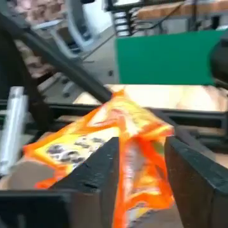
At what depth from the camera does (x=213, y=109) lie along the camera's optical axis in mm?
361

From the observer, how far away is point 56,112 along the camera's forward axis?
44.4 centimetres

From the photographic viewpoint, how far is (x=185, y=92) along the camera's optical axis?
1.401 feet

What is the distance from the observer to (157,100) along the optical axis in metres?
0.428

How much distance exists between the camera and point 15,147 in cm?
37.6

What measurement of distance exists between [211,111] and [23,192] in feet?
1.109

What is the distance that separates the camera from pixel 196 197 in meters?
0.071

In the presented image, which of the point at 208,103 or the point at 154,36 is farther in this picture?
the point at 154,36

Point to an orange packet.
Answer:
(130,124)

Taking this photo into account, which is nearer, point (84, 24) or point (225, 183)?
point (225, 183)

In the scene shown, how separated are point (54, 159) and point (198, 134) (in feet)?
0.686

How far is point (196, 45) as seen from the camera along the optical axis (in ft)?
3.412

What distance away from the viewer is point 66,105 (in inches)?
17.75

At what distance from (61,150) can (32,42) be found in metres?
0.189

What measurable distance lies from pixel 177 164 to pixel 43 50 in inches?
10.76

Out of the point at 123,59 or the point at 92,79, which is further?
the point at 123,59

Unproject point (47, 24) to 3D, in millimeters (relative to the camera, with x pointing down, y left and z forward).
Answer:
(-899, 660, 2114)

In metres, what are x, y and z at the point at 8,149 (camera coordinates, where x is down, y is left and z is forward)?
(0.062, 0.182, 0.368)
